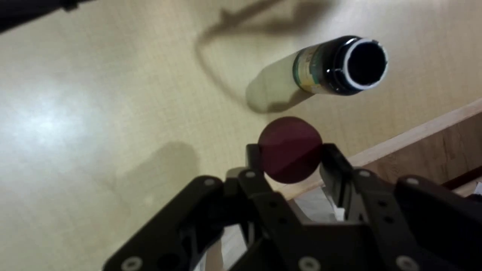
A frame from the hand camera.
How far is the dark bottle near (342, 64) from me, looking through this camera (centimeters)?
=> 19.8
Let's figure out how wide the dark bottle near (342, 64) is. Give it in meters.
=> 0.046
